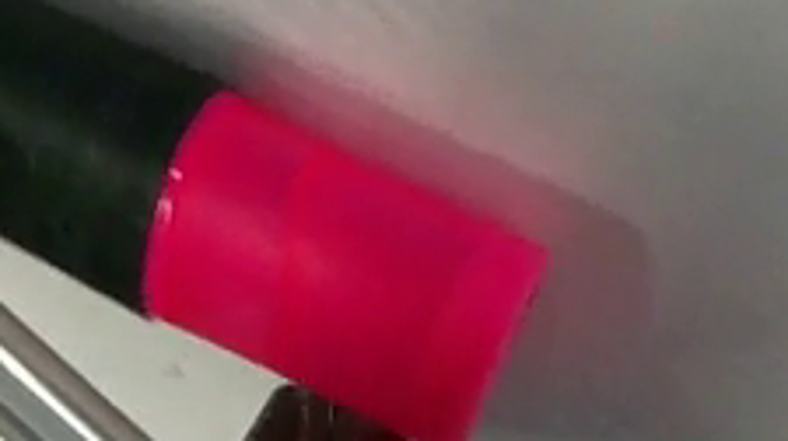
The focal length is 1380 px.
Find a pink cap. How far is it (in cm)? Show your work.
Pixel: (302, 257)
Endpoints: (162, 189), (504, 352)
Size in the image = √((504 - 162)² + (352 - 189)²) = 379 px
True size ≈ 3.3 cm
Distance = focal length · true size / size in the image = 1380 · 3.3 / 379 = 12.0 cm
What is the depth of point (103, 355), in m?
0.166
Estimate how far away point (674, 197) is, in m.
0.117
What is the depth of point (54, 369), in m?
0.172
